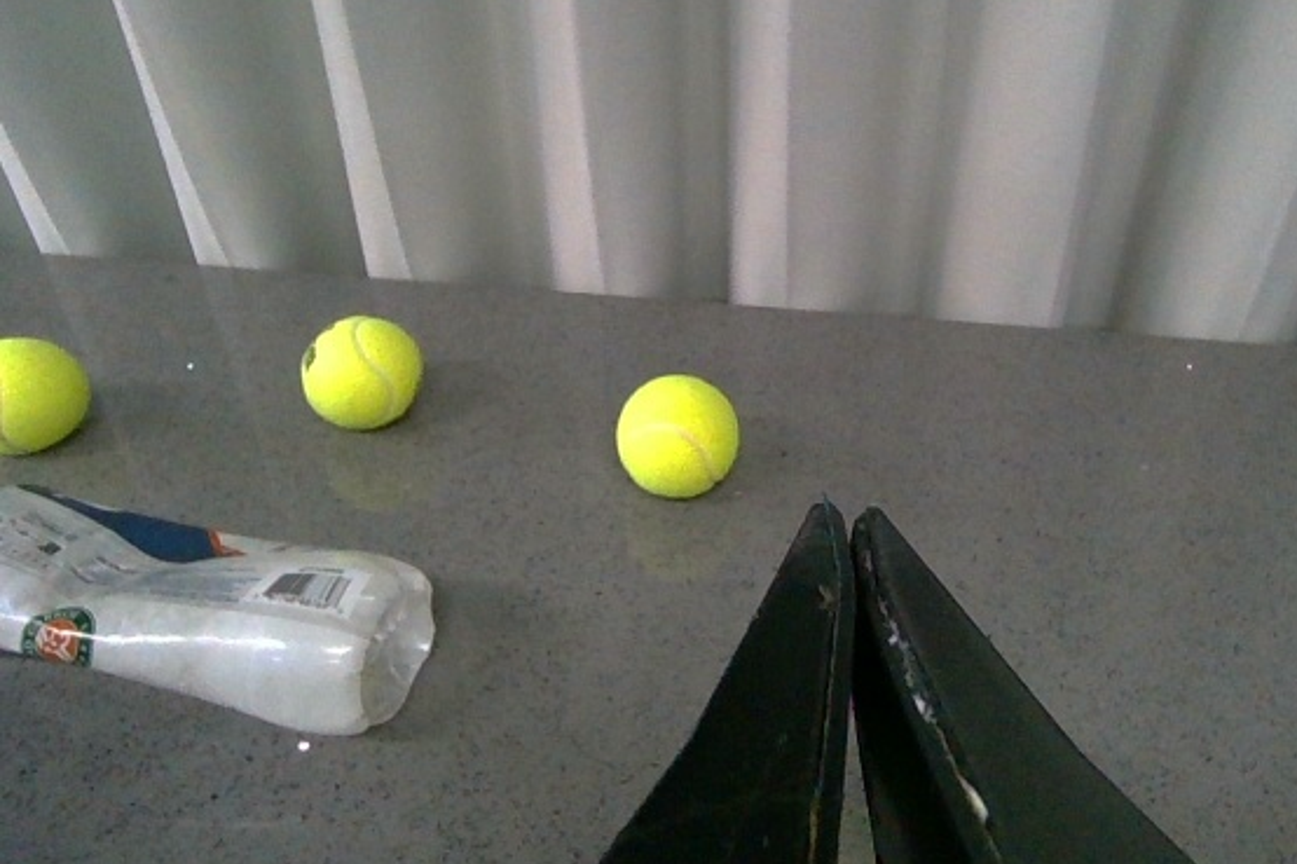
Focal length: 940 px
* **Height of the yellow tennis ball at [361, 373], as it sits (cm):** 6.0
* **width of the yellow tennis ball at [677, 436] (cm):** 6.6
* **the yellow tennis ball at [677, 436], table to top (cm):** 6.1
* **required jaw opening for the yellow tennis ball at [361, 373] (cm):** 6.6
